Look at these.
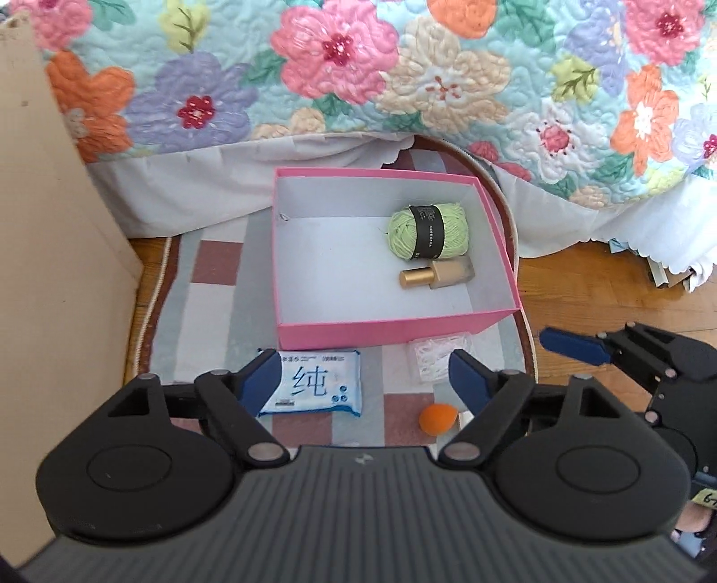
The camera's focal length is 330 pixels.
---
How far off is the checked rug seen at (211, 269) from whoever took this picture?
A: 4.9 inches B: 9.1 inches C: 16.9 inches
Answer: C
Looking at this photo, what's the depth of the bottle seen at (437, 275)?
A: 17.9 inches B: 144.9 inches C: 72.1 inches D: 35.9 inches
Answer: A
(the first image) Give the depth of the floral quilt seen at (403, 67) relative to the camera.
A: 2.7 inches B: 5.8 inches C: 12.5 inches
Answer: C
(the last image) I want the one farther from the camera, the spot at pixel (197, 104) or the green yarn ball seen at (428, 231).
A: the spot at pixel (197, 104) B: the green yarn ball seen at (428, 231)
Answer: B
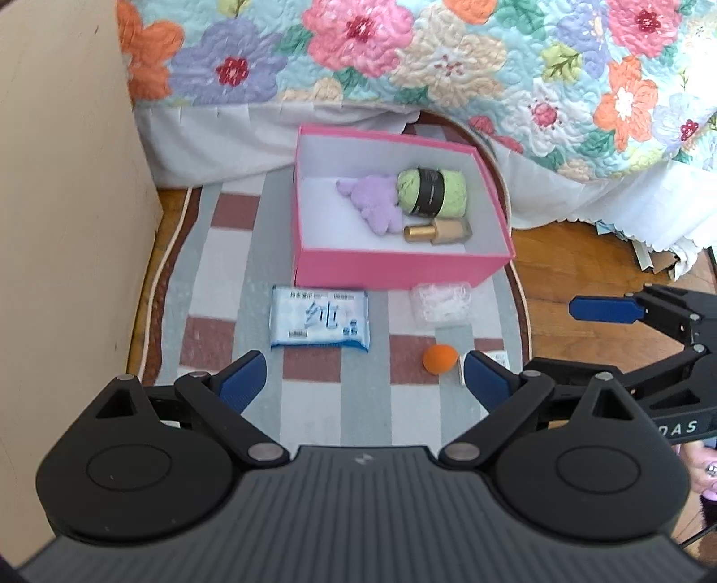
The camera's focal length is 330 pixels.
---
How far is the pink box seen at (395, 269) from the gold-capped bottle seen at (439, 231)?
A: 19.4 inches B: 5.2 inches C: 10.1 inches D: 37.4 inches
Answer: B
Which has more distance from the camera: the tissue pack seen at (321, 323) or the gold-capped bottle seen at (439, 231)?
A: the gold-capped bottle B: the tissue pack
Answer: A
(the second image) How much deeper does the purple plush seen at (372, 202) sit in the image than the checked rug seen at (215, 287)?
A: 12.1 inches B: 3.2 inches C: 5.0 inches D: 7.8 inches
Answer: B
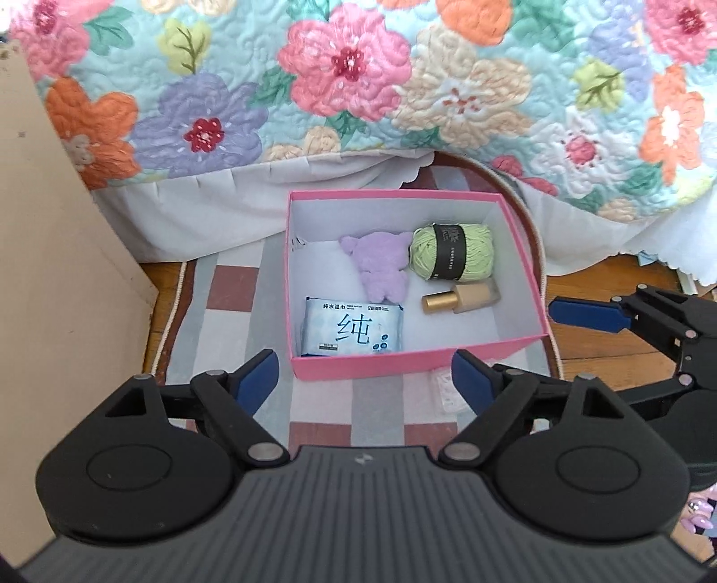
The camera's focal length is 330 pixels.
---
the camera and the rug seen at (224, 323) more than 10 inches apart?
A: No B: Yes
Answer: B
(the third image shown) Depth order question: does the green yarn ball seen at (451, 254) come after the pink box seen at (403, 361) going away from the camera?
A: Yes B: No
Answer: A
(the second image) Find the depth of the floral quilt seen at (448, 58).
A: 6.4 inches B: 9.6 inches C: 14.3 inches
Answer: C
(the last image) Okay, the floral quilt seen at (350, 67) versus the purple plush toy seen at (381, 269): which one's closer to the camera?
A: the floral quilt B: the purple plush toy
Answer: A
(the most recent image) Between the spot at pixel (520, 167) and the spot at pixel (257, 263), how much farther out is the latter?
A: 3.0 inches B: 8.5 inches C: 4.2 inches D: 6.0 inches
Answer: A
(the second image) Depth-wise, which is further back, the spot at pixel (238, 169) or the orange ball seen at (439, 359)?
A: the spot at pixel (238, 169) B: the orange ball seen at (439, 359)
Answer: A
